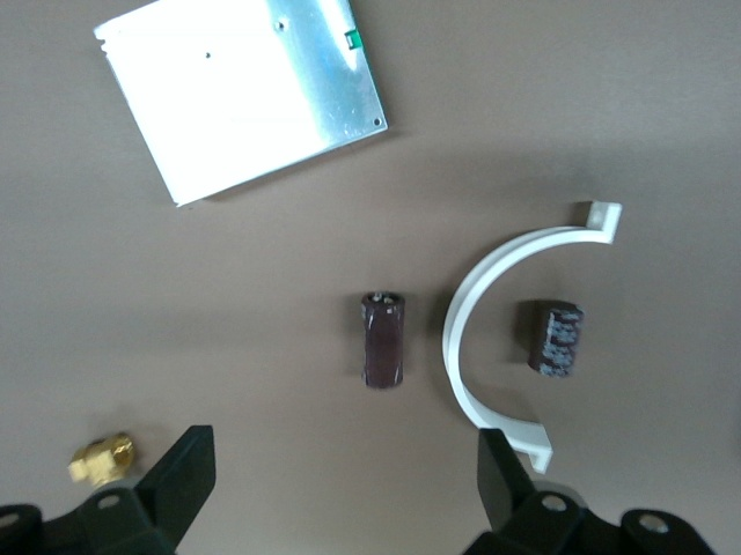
Which way should the white curved clamp slide to reach the farther side edge of the photo, right or left?
left
Would denying that the white curved clamp is to the left of the electrolytic capacitor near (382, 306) be a mistake?
no
